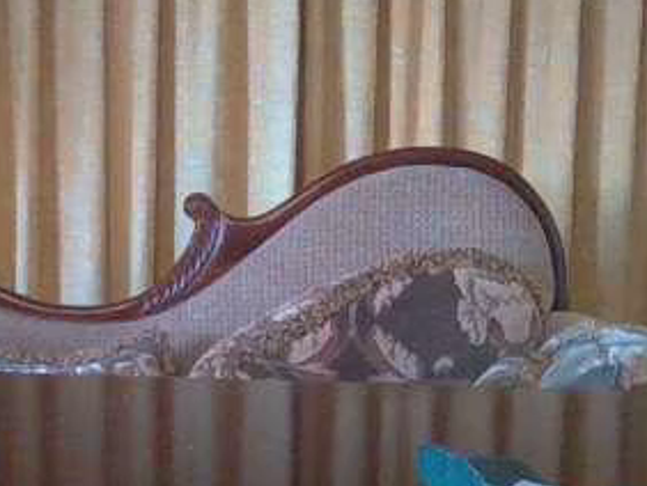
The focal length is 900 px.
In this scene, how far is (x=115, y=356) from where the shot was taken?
6.024 feet

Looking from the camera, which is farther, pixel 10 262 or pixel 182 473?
pixel 10 262

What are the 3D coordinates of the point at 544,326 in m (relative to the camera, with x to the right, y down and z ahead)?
(0.421, 0.163, 1.847)

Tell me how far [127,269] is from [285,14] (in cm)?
84.4

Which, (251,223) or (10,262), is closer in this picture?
(251,223)

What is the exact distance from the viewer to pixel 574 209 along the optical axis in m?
2.68

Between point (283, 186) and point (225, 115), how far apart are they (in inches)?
10.47

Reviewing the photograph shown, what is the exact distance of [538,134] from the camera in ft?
8.72

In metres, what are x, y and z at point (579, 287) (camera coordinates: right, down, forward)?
(0.703, 0.126, 2.680)

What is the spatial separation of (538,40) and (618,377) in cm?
160.9

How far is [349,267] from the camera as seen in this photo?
1984mm

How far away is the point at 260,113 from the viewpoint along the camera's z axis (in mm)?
2546

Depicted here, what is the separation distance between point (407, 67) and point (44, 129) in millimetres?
1050

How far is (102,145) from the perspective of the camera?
251.5cm

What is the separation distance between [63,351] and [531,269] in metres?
1.03

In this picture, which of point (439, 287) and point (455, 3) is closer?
point (439, 287)

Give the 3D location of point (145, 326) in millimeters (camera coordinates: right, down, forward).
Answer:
(-398, 187, 1982)

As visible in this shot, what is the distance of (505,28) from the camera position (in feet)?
8.67

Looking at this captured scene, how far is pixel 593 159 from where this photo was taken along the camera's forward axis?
8.772ft

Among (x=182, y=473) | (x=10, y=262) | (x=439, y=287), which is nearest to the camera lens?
(x=182, y=473)

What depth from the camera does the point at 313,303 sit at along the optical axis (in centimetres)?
183.6

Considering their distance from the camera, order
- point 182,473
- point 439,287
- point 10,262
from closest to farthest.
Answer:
1. point 182,473
2. point 439,287
3. point 10,262

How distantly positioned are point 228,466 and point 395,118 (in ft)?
6.92
